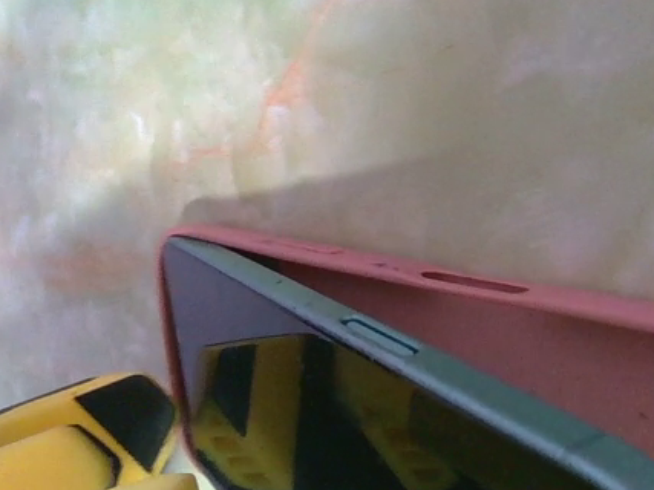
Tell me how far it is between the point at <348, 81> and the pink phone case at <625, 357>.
7.7 centimeters.
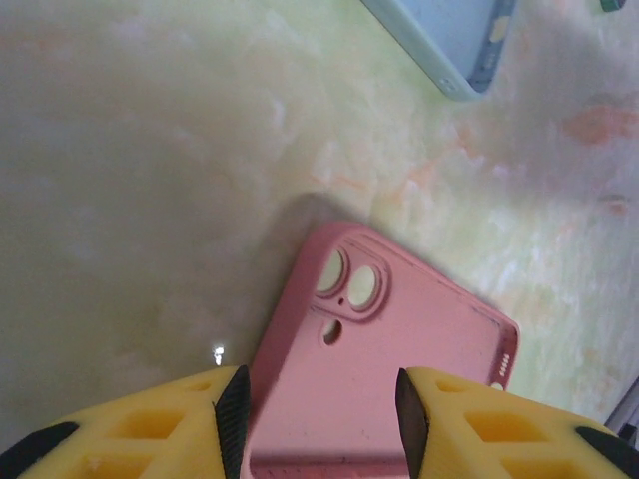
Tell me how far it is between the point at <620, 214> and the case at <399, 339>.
30.0 centimeters.
